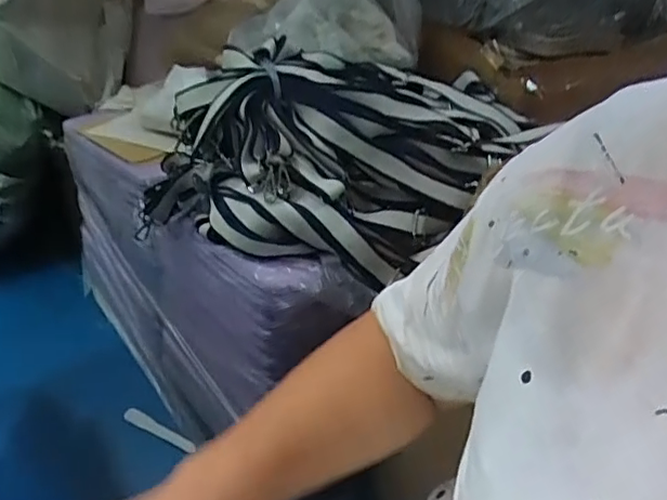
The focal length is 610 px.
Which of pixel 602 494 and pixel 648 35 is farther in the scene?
pixel 648 35

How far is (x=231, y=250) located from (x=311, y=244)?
11.4 centimetres

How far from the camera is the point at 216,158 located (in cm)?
84.5

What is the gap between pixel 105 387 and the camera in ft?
6.033

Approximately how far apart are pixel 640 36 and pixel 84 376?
165.6cm

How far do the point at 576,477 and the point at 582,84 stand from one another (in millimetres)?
958

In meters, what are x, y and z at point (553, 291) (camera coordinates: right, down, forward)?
(0.093, 0.018, 0.256)

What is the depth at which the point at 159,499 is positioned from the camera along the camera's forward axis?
0.364 m

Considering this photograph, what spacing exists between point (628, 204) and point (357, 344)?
23.1 centimetres

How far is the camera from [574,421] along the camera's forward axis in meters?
0.237

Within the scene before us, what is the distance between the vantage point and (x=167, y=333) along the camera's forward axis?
1188 millimetres

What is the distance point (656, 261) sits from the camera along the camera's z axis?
0.235m

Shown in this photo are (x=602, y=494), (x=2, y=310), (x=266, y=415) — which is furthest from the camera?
(x=2, y=310)

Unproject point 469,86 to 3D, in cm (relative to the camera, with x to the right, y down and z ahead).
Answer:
(22.3, -27.0, 99.8)

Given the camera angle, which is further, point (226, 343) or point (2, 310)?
point (2, 310)

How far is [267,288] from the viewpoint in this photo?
820 millimetres

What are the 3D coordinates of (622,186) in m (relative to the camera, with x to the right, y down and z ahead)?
(0.119, -0.026, 0.249)

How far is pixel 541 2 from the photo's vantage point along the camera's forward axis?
0.998 m

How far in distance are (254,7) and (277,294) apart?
0.557 meters

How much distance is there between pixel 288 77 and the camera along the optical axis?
0.848m

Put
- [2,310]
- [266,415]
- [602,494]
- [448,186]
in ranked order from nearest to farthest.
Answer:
[602,494] < [266,415] < [448,186] < [2,310]

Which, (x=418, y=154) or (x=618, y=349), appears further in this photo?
(x=418, y=154)

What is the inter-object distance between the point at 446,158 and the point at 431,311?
1.790 ft
